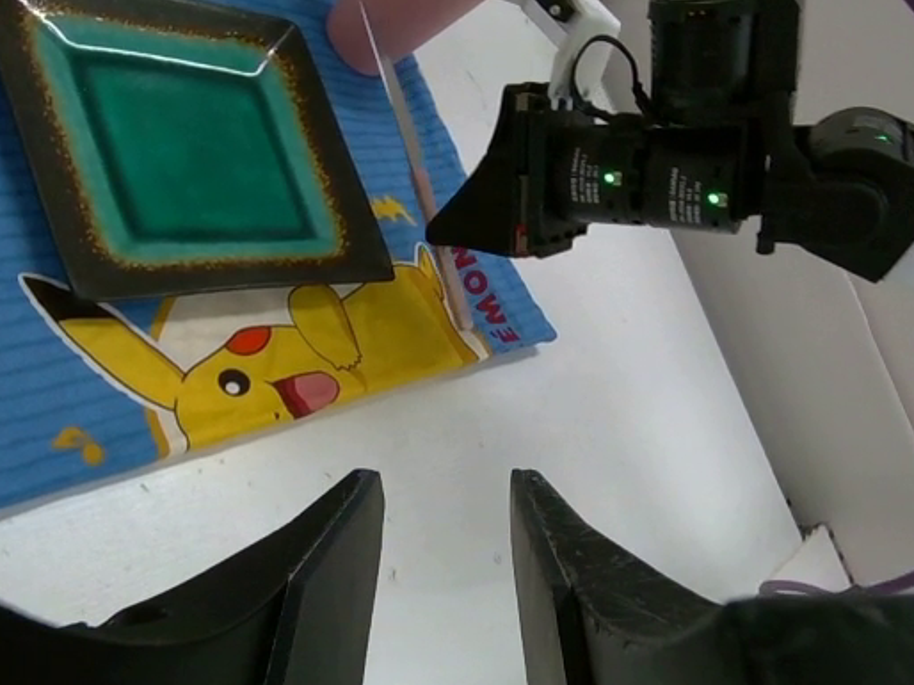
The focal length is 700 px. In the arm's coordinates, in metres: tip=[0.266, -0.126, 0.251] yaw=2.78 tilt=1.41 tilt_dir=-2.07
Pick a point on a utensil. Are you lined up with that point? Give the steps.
Utensil: at (411, 146)
Where the gripper would land if lowered straight down: (120, 630)
Offset right in the image ≈ 0.128 m
Offset up in the image ≈ 0.369 m
Image right, in the arm's axes = (cos(yaw), sin(yaw)) = (cos(2.78), sin(2.78)) = (-0.935, 0.354)
Image up, in the arm's axes = (-sin(yaw), cos(yaw)) = (-0.354, -0.935)
Move = offset right * image right + offset up * image up = 0.128 * (-0.935, 0.354) + 0.369 * (-0.354, -0.935) = (-0.250, -0.300) m
New position = tip + move = (0.266, -0.126) + (-0.250, -0.300) = (0.016, -0.426) m
Distance to move = sqrt((-0.250)^2 + (-0.300)^2) = 0.391 m
Lined up (within 0.02 m)? 0.391 >= 0.02, so no
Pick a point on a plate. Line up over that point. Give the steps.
Plate: at (180, 137)
Where the gripper would land if lowered straight down: (120, 630)
Offset right in the image ≈ -0.030 m, ignoring height (the point only appears right of the landing spot because of the viewpoint)
Offset up in the image ≈ 0.282 m
Image right, in the arm's axes = (cos(yaw), sin(yaw)) = (cos(2.78), sin(2.78)) = (-0.935, 0.354)
Image up, in the arm's axes = (-sin(yaw), cos(yaw)) = (-0.354, -0.935)
Move = offset right * image right + offset up * image up = -0.030 * (-0.935, 0.354) + 0.282 * (-0.354, -0.935) = (-0.072, -0.274) m
New position = tip + move = (0.266, -0.126) + (-0.072, -0.274) = (0.194, -0.400) m
Distance to move = sqrt((-0.072)^2 + (-0.274)^2) = 0.283 m
Lined up already (within 0.02 m)? 0.283 >= 0.02, so no
